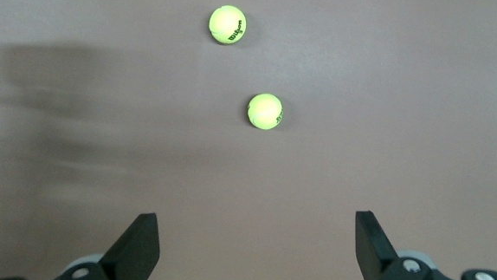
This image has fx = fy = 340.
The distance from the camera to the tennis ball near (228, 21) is 596 millimeters.
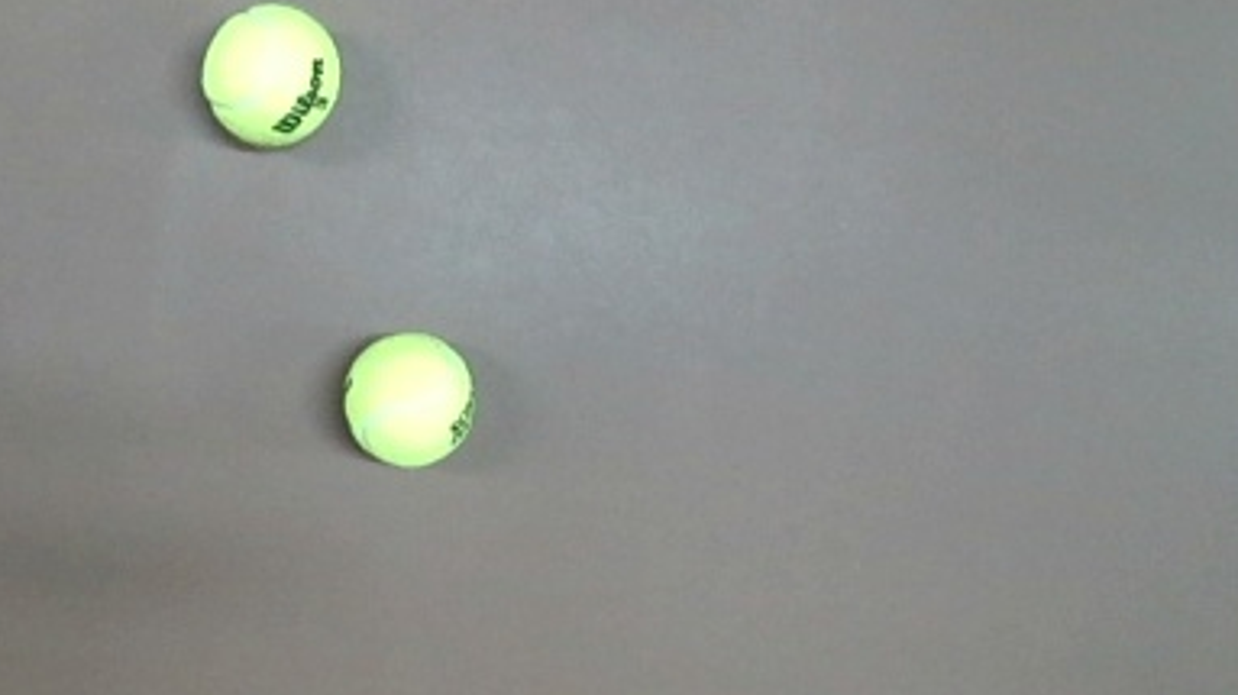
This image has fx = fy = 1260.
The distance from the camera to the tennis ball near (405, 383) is 617 millimeters.
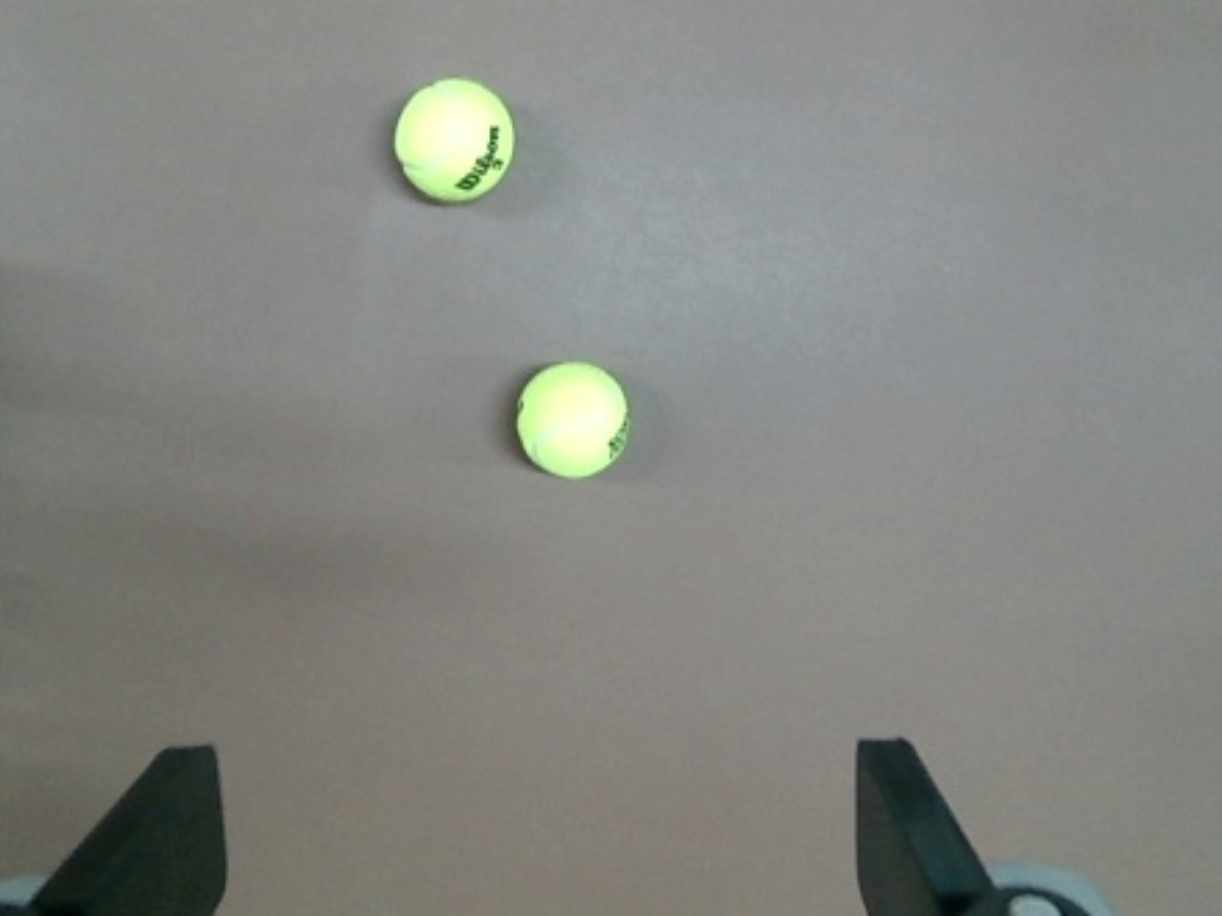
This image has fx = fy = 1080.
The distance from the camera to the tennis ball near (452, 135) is 596 millimeters.
